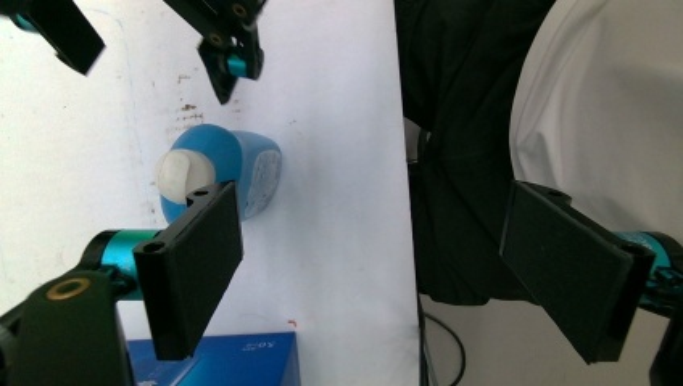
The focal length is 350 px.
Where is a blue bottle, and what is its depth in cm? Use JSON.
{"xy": [216, 155], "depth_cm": 22.3}
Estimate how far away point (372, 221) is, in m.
0.40
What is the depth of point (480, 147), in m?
0.40
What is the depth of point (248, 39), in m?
0.16
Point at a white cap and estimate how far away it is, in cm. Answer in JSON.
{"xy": [186, 172], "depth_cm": 19.8}
